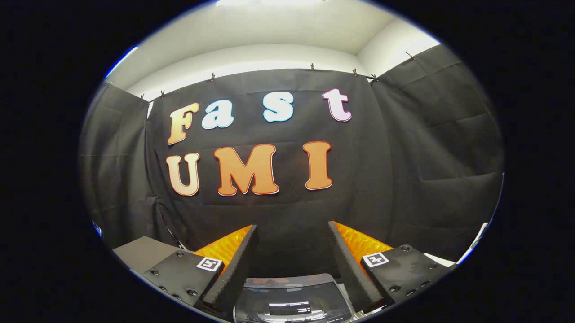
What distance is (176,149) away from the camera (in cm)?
83.6

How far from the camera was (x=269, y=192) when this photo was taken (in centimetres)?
83.9

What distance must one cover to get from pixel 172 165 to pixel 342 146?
3.962 feet

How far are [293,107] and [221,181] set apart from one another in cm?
70.2

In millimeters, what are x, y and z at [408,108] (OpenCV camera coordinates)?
(843, -491, 724)

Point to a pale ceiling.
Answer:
(278, 35)

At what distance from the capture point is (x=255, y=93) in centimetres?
89.5

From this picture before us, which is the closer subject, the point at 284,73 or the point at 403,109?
the point at 403,109

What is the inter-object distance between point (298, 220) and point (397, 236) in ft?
2.506

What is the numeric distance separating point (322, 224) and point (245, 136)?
79.2 cm

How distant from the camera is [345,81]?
0.949 meters

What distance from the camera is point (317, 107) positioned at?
894mm

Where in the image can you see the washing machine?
(291, 299)

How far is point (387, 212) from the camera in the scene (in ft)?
2.764

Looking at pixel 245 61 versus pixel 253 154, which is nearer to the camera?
pixel 253 154

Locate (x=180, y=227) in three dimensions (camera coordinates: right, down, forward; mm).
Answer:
(-911, 563, 853)

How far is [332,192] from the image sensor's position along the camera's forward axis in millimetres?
853

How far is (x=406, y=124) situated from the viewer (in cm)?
75.6

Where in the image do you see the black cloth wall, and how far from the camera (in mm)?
(404,157), 785 mm

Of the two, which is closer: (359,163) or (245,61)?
(359,163)
